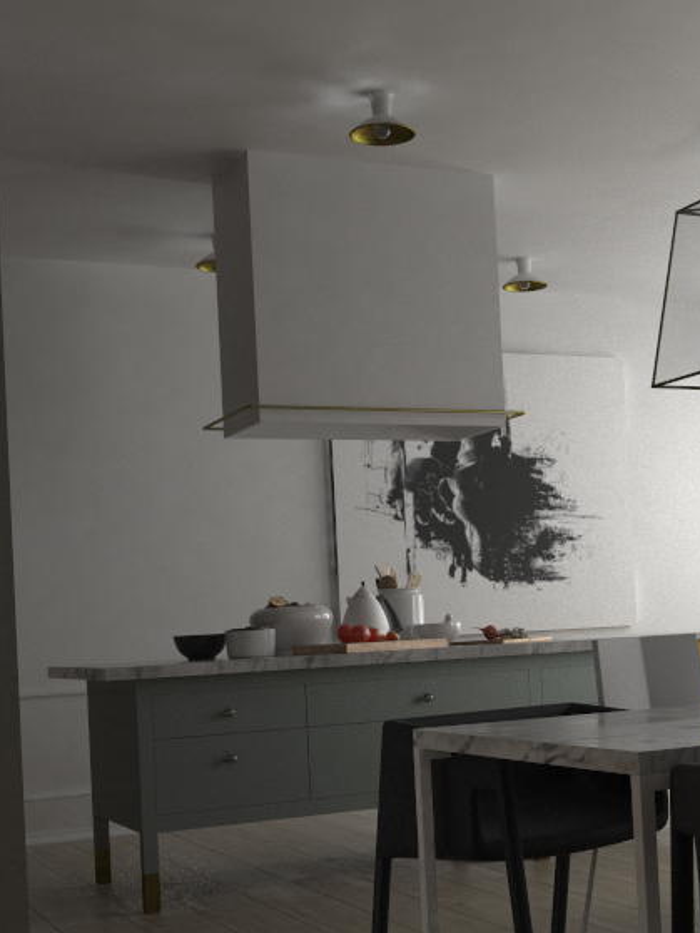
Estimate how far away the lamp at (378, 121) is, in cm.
439.5
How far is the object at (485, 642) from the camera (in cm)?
513.6
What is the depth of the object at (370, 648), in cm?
475.2
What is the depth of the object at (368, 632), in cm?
473.9
